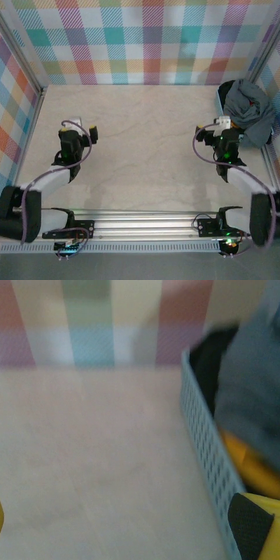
forward gap from the jaw tips along the gripper's axis to the orange-yellow shirt located at x=255, y=467:
86 millimetres
the basket located at x=207, y=446 lateral position vs fingertips:
Right: 105 millimetres
the orange-yellow shirt located at x=255, y=467 horizontal side vs hand:
Right
range to the basket located at x=207, y=446:
257 millimetres
